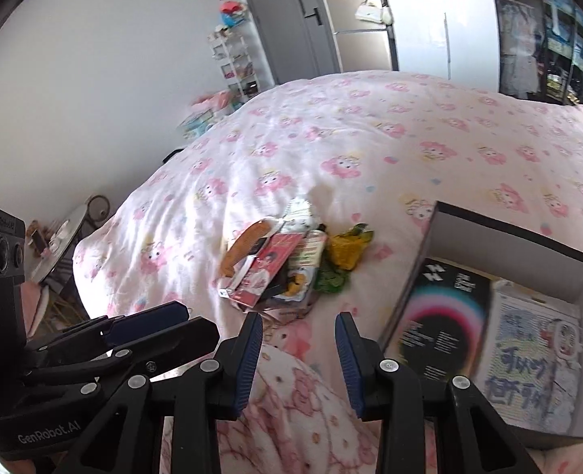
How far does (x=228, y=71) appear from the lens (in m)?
2.027

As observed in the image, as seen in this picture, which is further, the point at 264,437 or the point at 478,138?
the point at 478,138

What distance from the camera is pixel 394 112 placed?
67.4 cm

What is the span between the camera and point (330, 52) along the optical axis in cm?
197.3

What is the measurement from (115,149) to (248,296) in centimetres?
202.3

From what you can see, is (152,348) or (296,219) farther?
(296,219)

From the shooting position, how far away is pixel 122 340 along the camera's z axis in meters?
0.120

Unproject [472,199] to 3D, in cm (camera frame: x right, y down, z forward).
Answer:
(34.8, -7.9, 38.6)

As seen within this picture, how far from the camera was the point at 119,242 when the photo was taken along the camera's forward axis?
571 mm

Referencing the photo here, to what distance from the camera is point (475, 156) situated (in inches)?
18.12

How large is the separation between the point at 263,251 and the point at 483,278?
33.9 centimetres

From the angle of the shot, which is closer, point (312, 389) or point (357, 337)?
point (357, 337)

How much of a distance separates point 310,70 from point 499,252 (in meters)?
2.694

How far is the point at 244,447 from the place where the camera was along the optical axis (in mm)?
128

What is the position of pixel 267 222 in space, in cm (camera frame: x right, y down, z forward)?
(-4.6, -2.8, 47.4)

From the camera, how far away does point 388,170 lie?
1.613 ft

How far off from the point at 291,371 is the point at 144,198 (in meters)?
0.718

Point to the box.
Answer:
(515, 236)
